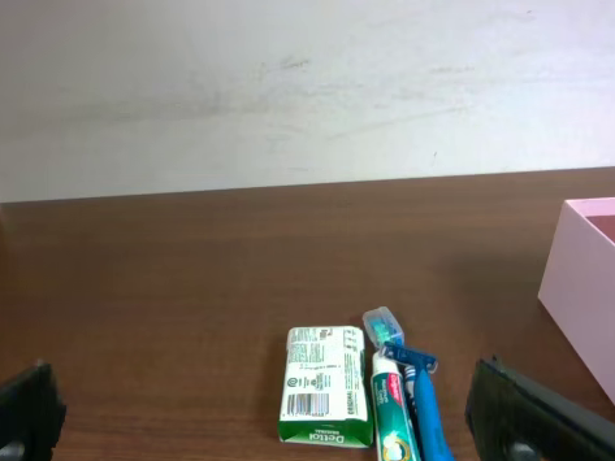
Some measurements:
Determine the left-right offset of the toothpaste tube at (401,436) from the fingertips. Roughly is fine. Reply in plain English.
0.08m right to line up with the toothpaste tube at (401,436).
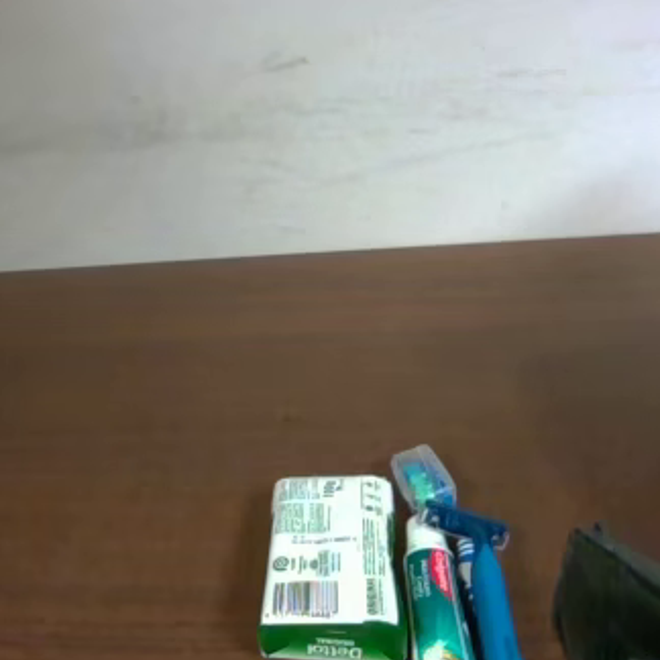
Determine the left-right offset of the toothpaste tube at (451,656) from the fingertips. Roughly is fine. Reply in plain English.
0.08m right to line up with the toothpaste tube at (451,656).
